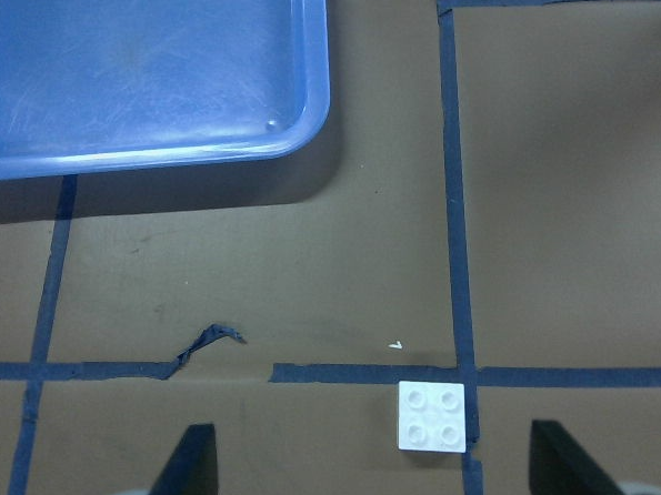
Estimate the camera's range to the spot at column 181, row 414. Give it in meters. 0.279 meters
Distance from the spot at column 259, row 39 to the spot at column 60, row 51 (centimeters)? 13.8 centimeters
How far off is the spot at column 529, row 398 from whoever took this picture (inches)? 10.5 inches
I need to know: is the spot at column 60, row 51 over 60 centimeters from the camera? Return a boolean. False
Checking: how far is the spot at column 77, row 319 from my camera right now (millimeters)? 299 millimeters
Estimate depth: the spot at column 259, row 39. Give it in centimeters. 34.2 centimeters
